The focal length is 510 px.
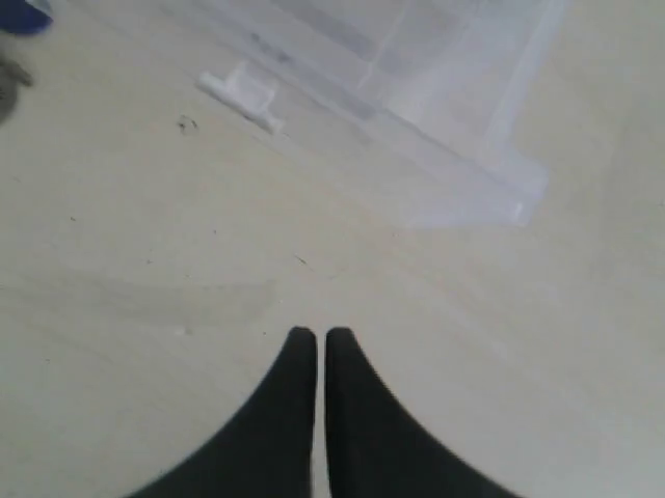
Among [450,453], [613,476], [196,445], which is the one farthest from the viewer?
[613,476]

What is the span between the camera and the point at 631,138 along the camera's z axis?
45.4 centimetres

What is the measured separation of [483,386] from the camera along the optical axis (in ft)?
1.185

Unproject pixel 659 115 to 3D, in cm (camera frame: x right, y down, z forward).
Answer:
(29.9, -10.3, 47.1)

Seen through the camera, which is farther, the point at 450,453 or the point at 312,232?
the point at 312,232

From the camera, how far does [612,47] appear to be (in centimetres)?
46.6

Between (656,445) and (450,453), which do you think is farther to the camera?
(656,445)

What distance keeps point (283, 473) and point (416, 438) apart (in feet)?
0.070

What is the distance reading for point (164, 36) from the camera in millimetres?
323

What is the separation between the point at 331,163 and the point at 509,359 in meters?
0.191

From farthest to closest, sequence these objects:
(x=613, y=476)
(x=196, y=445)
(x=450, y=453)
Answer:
(x=613, y=476)
(x=196, y=445)
(x=450, y=453)

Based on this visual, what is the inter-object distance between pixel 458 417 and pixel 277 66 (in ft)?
0.881

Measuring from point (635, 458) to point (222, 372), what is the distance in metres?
0.326

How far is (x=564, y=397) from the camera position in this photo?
1.256ft

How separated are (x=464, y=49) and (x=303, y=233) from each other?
8.08 inches

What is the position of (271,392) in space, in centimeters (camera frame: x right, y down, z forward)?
(-1.0, 2.8, 8.6)

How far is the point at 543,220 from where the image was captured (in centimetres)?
40.6

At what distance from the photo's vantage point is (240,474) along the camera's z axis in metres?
0.063

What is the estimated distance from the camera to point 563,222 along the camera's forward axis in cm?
41.2

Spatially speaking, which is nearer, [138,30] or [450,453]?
[450,453]

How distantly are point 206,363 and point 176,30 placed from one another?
0.681 ft

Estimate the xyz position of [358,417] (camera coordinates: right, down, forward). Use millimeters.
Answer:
(4, 29, 79)

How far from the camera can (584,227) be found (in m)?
0.419
